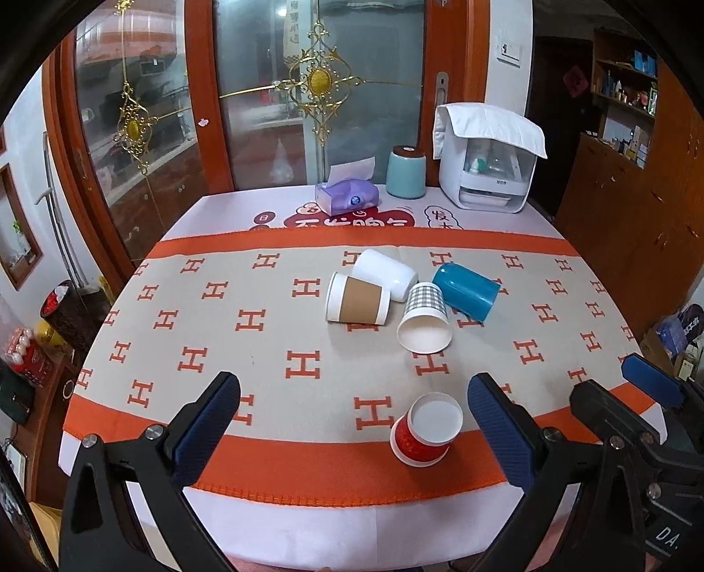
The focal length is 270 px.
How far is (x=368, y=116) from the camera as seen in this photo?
0.676m

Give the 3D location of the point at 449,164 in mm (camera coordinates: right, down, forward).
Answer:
(271, -368, 644)

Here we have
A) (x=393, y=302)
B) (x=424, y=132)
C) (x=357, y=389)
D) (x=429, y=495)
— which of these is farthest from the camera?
(x=424, y=132)

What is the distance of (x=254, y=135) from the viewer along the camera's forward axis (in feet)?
2.265

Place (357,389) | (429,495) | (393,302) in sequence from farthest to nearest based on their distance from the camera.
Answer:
1. (393,302)
2. (357,389)
3. (429,495)

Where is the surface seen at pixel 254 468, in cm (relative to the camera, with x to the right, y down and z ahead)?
(-11.1, 19.6, 25.4)

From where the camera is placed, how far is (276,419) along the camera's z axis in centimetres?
30.0

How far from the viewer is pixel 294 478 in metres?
0.250

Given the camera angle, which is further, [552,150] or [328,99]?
[552,150]

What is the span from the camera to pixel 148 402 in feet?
0.967

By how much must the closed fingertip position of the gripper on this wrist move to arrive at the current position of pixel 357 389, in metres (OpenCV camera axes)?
(0.009, 0.081, 0.202)

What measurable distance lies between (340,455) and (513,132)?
77.3cm

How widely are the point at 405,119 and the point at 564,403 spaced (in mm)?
820

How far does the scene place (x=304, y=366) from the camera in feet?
1.168

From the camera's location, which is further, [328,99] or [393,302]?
[328,99]

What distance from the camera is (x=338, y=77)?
57.7 centimetres

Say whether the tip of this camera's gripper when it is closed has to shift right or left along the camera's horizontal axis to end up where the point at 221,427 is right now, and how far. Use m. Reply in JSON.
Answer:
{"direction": "left", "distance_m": 0.051}

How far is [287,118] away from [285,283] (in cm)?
55.0

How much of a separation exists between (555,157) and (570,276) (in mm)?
2107

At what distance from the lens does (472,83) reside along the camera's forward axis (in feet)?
1.782

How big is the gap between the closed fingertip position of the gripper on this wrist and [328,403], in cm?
21.3

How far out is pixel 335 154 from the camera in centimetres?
76.6

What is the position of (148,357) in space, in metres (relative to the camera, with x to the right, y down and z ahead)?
(-0.335, 0.097, 0.350)

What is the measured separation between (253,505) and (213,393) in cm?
24.0

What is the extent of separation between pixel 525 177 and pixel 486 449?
710 mm

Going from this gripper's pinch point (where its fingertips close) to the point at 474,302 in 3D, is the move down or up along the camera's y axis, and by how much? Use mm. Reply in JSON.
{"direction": "up", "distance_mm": 28}
